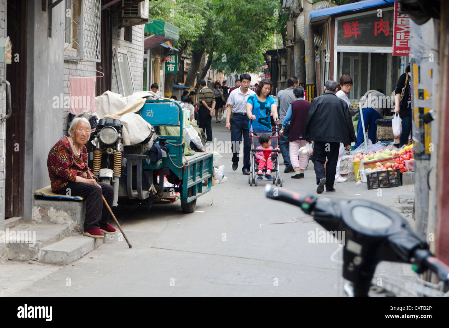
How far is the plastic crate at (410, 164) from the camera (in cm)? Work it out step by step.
Edge pixels: (410, 159), (410, 172)
Actual size ≈ 23.0 cm
Apparent size = 172 − 159 = 13 px
Focal length ≈ 560 px
Depth = focal length × actual size ÷ apparent size = 560 × 23.0 ÷ 13 = 990.8 cm
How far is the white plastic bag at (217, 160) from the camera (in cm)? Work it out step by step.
Edge pixels: (216, 151), (217, 167)
Actual size ≈ 31.3 cm
Apparent size = √((217 − 216)² + (167 − 151)²) = 16 px
Depth = focal length × actual size ÷ apparent size = 560 × 31.3 ÷ 16 = 1095.5 cm
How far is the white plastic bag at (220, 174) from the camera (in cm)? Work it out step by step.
Edge pixels: (220, 165), (220, 183)
Actual size ≈ 35.6 cm
Apparent size = 183 − 165 = 18 px
Depth = focal length × actual size ÷ apparent size = 560 × 35.6 ÷ 18 = 1107.6 cm
